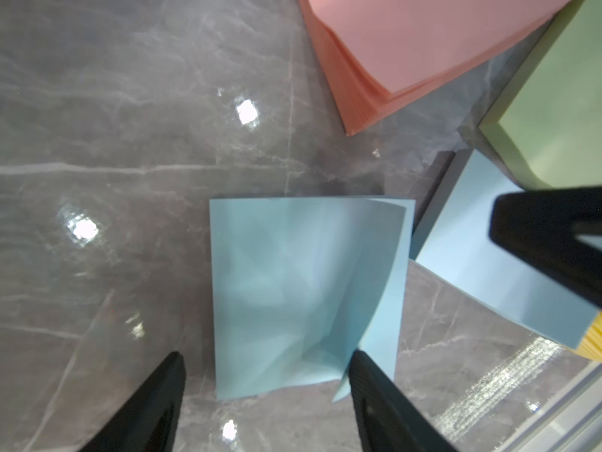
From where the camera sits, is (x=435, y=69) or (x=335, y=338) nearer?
(x=435, y=69)

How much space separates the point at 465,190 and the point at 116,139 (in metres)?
0.14

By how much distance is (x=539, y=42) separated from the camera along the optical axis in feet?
0.42

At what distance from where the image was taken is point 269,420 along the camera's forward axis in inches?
4.67

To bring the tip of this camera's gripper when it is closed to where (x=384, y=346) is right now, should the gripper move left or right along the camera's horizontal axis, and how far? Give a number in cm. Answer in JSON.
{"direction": "right", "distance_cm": 4.7}

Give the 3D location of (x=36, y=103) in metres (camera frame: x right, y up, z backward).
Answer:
(-0.085, 0.037, -0.070)

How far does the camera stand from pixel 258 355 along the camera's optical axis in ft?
0.34

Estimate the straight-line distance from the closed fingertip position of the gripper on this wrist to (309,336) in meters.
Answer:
0.02

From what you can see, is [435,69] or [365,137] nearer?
[435,69]

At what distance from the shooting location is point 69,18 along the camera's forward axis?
7.0cm

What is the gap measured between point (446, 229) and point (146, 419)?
0.417 feet

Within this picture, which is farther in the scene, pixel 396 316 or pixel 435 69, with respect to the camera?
pixel 396 316

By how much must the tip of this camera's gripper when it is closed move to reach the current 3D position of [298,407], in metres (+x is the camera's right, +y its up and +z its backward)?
(0.010, -0.032, -0.027)

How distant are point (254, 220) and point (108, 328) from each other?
68 mm

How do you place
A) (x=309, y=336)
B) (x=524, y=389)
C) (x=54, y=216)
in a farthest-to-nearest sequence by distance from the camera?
(x=524, y=389)
(x=309, y=336)
(x=54, y=216)

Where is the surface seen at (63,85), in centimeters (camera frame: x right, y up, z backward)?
(-7.7, 4.3, -7.2)

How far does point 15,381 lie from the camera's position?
0.08 meters

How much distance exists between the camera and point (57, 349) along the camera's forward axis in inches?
3.28

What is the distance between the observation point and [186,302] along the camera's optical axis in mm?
96

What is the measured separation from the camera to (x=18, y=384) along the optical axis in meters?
0.08

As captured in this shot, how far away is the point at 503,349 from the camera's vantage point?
16.1 cm

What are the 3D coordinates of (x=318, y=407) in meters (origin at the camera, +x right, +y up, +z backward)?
(0.008, -0.083, -0.126)

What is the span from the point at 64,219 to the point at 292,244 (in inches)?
3.20

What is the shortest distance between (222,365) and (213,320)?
1.7 centimetres

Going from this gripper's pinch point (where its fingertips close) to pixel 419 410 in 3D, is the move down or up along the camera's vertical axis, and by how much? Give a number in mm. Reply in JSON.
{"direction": "down", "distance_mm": 45}

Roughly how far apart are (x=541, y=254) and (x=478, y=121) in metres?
0.09

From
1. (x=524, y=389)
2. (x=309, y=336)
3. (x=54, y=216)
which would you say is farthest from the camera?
(x=524, y=389)
